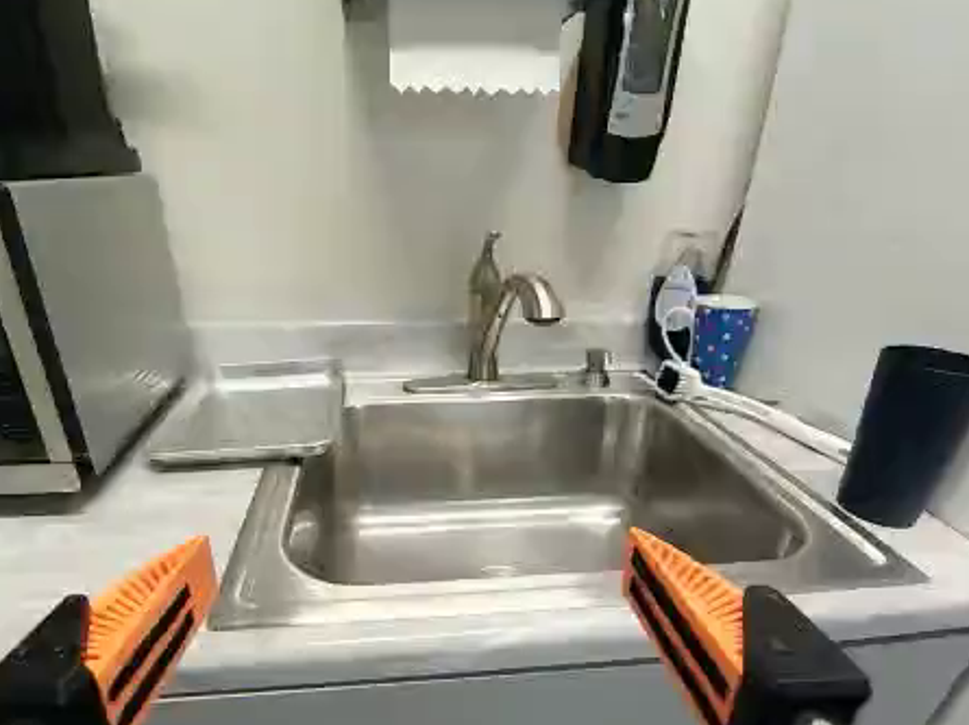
[request] If the dark cup at (x=917, y=432) were picked up and set down right beside the faucet, would it have moved mostly toward the camera or away from the camera?
[reply] Away from the camera
[request] In this photo, which way should my eyes move to go from the blue dotted cup at (x=721, y=338) to the faucet, right or left?
[reply] Left
[request] To increase the gap between the soap dispenser and the dark cup at (x=917, y=432) by moving only the soap dispenser, do I sweep it left or right in the image?
[reply] Left
[request] Would a right-to-left scan of this photo reach the dark cup at (x=917, y=432) before the faucet?
[reply] Yes
[request] With only the camera's flash as light, would the dark cup at (x=917, y=432) receive more flash light than the soap dispenser?
[reply] Yes
[request] If fog creeps into the image from the top edge, which of the soap dispenser or the dark cup at (x=917, y=432) is swallowed first?
[reply] The soap dispenser
